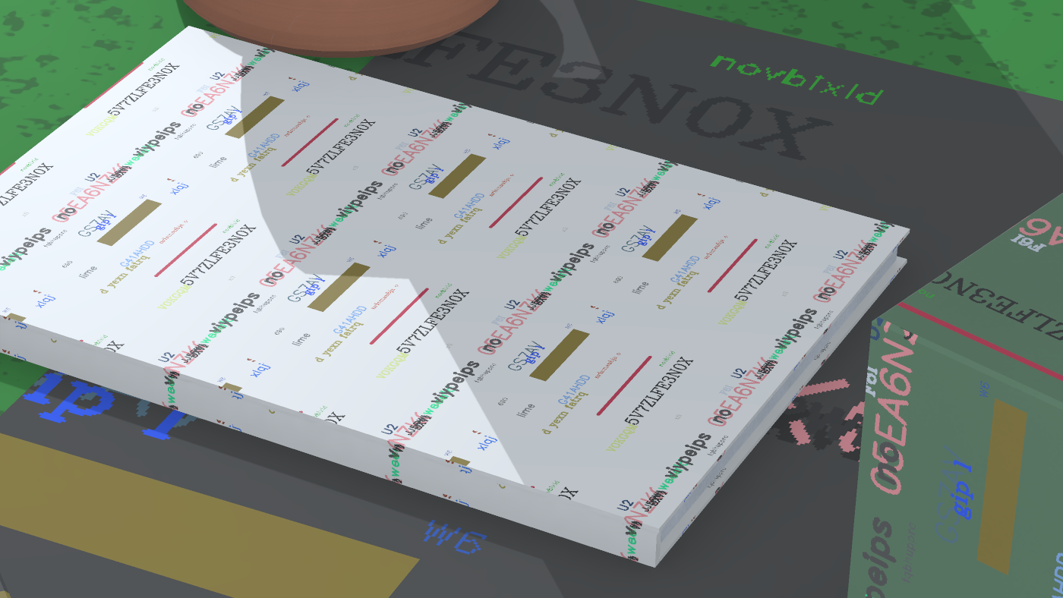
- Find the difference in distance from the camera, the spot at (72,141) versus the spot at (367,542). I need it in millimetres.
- 112 mm
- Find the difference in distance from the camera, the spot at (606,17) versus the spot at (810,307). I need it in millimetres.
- 128 mm
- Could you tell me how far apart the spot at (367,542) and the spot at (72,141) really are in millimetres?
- 158 mm
